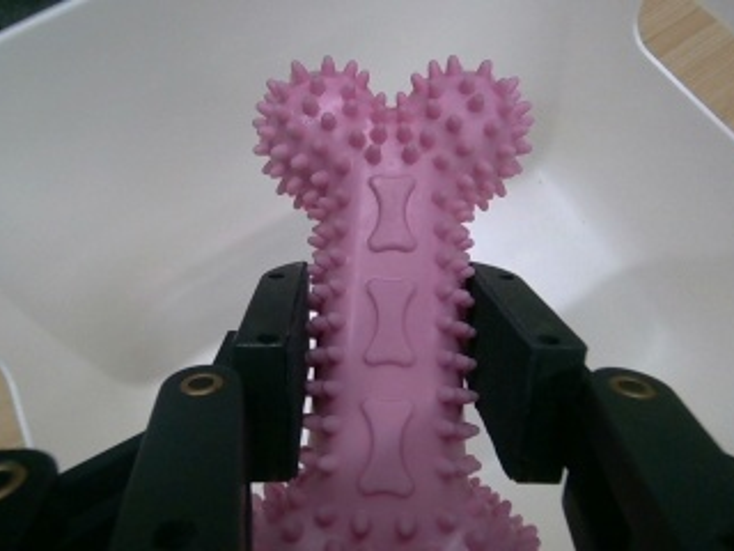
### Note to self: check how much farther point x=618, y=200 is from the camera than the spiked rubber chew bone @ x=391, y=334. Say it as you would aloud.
Fifteen centimetres

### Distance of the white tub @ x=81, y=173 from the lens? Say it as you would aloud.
Seventeen centimetres

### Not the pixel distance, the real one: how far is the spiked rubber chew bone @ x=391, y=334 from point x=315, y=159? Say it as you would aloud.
Four centimetres

